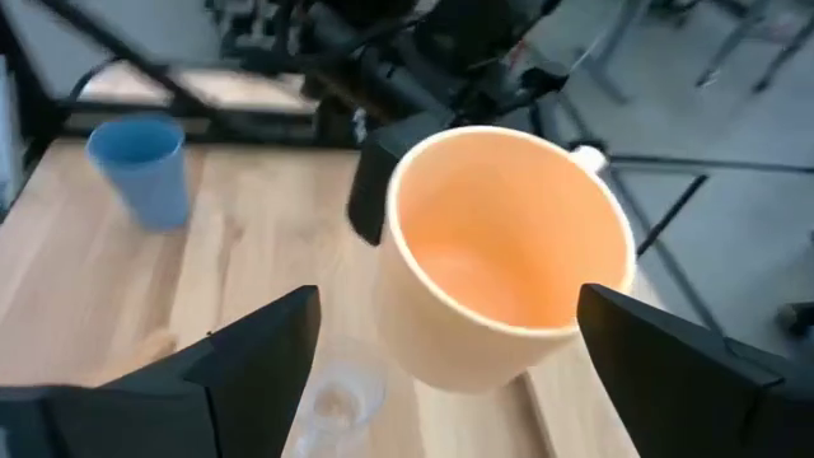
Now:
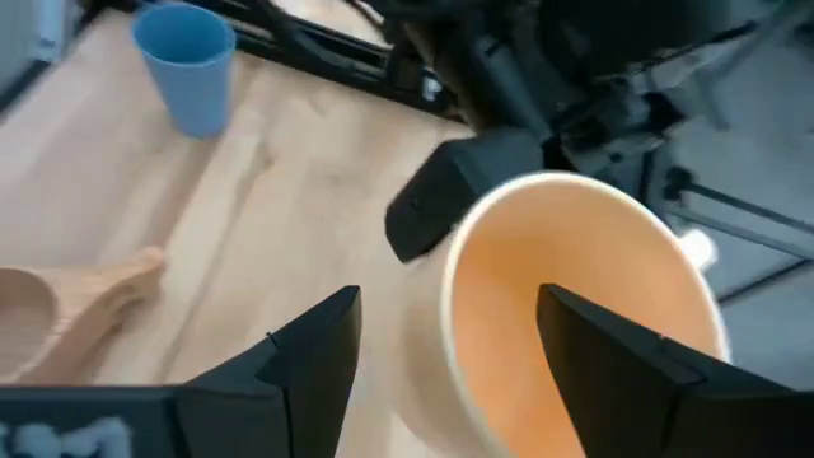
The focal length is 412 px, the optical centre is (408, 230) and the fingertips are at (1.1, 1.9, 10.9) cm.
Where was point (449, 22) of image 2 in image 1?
[352, 62]
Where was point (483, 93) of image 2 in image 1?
[396, 106]
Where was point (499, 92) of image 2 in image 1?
[405, 99]
